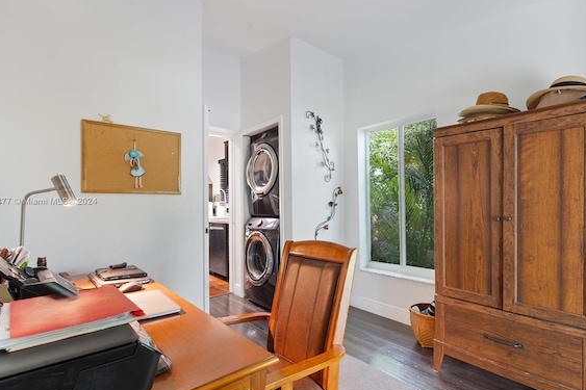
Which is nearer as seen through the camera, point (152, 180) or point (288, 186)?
point (152, 180)

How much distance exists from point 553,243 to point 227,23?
3.08 metres

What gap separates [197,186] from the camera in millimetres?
2477

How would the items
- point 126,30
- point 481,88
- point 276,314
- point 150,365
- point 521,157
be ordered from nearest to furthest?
point 150,365 → point 276,314 → point 521,157 → point 126,30 → point 481,88

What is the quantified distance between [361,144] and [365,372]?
2322 millimetres

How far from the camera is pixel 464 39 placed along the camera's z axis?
8.86ft

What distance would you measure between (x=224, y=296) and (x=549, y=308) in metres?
3.20

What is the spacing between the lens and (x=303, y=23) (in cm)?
287

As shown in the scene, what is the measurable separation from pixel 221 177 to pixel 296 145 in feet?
8.80

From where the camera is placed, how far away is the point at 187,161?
2.43 meters

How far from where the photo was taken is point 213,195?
5661 millimetres

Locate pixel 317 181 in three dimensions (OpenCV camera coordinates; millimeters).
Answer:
(276, -147, 3321)

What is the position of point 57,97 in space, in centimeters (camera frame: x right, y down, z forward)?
(-147, -61, 192)

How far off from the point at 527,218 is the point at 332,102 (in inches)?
91.5

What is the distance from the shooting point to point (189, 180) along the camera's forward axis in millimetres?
2441

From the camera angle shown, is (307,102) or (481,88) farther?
(307,102)

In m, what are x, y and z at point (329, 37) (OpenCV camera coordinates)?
(0.37, -1.61, 3.13)

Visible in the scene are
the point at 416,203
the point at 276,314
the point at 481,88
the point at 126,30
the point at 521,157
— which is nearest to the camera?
the point at 276,314

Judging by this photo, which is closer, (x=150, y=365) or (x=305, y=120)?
(x=150, y=365)

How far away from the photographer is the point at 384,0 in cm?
249

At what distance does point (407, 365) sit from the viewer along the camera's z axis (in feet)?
7.10

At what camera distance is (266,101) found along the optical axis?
3.39 meters

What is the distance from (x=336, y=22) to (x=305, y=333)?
2725mm
